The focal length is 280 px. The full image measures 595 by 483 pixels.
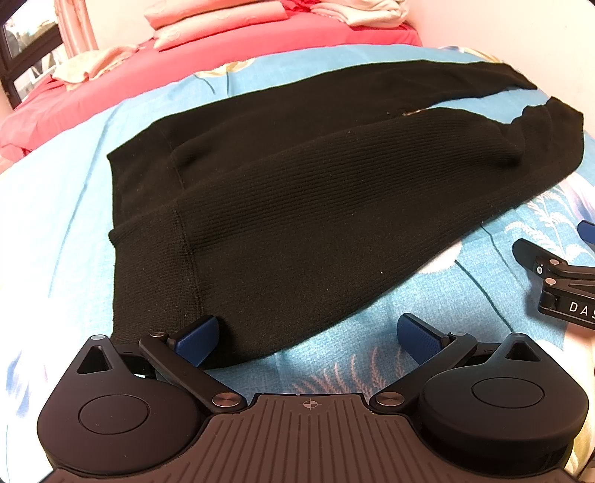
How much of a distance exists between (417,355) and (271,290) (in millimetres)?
90

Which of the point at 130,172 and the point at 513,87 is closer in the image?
the point at 130,172

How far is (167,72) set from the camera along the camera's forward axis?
69.5 cm

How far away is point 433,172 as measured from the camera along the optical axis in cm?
19.6

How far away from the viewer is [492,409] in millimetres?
45

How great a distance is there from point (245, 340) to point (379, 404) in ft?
0.342

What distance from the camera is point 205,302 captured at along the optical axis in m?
0.158

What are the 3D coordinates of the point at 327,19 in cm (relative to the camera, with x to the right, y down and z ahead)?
(7.2, -89.1, 78.8)

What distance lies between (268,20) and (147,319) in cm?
110.8

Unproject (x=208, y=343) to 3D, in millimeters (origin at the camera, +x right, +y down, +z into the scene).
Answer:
(-49, 45, 125)

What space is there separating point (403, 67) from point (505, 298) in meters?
0.377

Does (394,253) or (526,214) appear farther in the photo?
(526,214)

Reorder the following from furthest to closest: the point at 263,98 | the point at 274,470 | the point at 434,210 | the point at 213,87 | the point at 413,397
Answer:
the point at 213,87
the point at 263,98
the point at 434,210
the point at 413,397
the point at 274,470

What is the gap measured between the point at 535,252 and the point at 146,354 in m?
0.232

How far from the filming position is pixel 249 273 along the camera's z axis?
0.168 m

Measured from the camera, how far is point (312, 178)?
0.183 meters

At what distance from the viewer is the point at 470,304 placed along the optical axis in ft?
0.543

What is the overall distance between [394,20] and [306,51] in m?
0.647

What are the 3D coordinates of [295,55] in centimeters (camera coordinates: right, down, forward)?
(-2.4, -35.9, 41.7)

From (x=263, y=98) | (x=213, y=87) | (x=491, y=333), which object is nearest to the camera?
(x=491, y=333)

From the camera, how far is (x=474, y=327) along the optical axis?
0.509ft

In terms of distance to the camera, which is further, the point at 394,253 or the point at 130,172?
the point at 130,172

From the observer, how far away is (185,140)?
0.863ft
